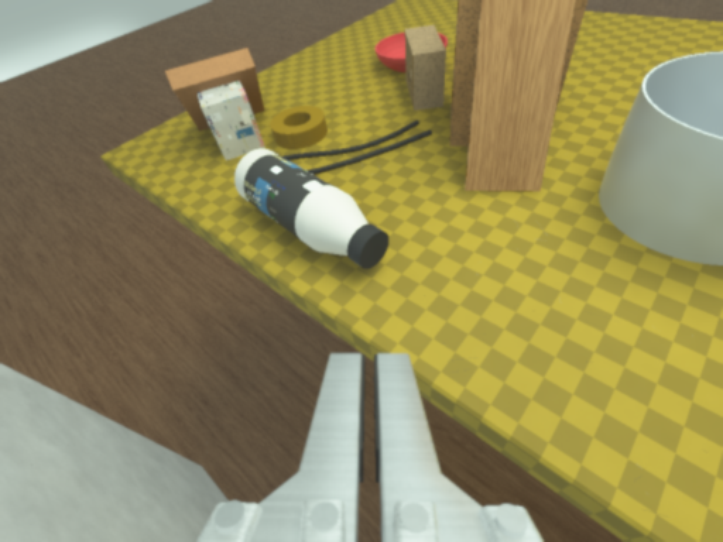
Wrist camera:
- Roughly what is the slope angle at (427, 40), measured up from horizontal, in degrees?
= 0
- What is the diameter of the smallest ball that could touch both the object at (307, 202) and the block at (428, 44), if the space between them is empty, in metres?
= 0.182
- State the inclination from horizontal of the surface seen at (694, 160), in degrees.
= 90
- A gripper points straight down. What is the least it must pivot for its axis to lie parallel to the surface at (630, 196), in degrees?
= 3
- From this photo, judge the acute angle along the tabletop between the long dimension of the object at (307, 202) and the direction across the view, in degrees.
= 46
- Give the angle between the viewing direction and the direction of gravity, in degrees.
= 41
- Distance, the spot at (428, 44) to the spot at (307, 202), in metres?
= 0.262
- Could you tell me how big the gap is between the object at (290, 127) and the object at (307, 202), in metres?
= 0.064
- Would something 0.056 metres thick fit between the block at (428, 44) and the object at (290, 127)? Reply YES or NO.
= YES.
